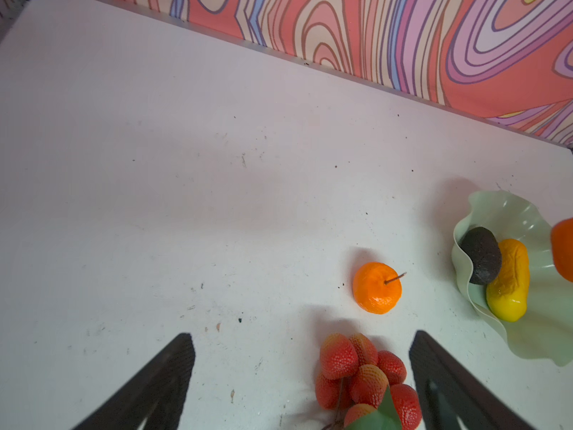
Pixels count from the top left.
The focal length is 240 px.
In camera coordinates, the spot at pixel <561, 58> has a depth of 42.2 centimeters.
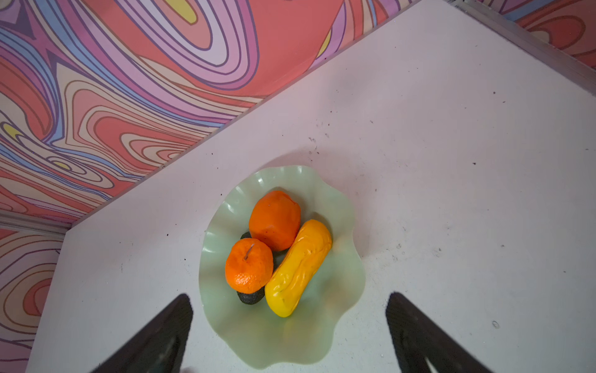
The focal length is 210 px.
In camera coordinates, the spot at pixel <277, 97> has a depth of 46.1 centimeters.
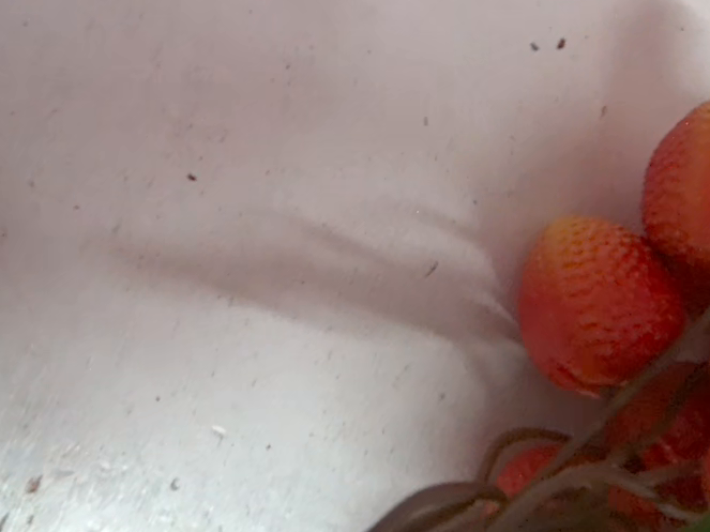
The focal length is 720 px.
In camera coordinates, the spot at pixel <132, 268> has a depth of 14.1 centimeters.
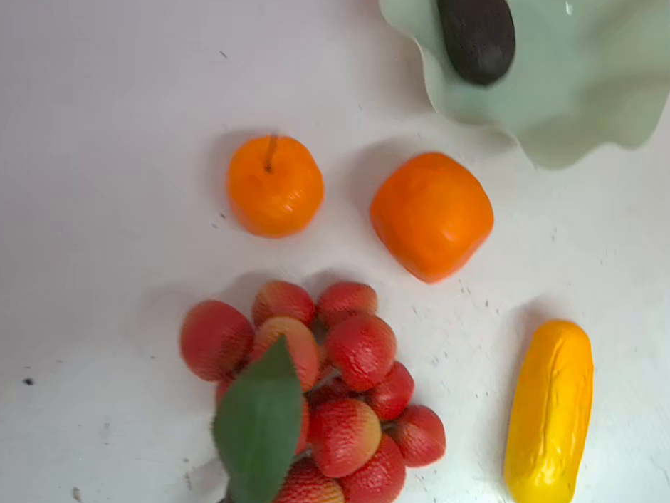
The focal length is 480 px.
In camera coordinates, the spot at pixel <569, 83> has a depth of 37.3 centimeters.
